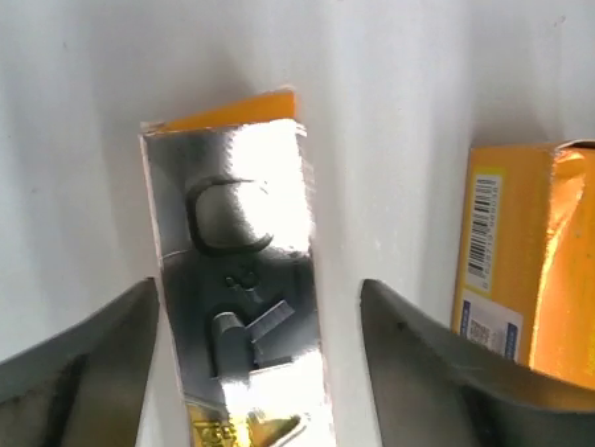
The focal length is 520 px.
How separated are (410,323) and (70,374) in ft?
0.219

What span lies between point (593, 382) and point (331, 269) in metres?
0.097

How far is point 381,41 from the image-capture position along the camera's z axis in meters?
0.195

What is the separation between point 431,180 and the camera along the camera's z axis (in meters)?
0.207

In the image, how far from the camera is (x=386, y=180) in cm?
20.3

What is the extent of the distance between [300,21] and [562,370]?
0.492 ft

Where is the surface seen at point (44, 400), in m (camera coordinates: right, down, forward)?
(-0.036, 0.025, 0.071)

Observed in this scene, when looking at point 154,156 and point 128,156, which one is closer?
point 154,156

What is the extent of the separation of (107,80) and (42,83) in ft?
0.071

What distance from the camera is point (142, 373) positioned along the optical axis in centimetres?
12.7

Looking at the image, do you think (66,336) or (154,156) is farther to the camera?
(154,156)

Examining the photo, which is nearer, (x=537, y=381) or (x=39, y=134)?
(x=537, y=381)

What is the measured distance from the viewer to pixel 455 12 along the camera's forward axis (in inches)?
7.86

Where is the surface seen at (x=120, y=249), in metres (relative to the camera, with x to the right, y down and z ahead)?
(-0.065, 0.009, 0.185)

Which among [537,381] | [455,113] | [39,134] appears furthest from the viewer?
[455,113]

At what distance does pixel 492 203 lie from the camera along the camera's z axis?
0.612 ft

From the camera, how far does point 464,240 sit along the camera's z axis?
0.205m

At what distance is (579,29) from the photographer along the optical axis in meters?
0.212

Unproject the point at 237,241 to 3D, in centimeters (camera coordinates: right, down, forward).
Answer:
(-1.8, 0.5, 15.2)

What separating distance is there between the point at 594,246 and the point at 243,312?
0.114 meters

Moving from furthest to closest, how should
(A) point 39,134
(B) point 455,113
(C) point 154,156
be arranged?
(B) point 455,113
(A) point 39,134
(C) point 154,156

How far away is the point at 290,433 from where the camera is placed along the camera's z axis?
164mm

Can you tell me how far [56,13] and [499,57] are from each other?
16.4 cm
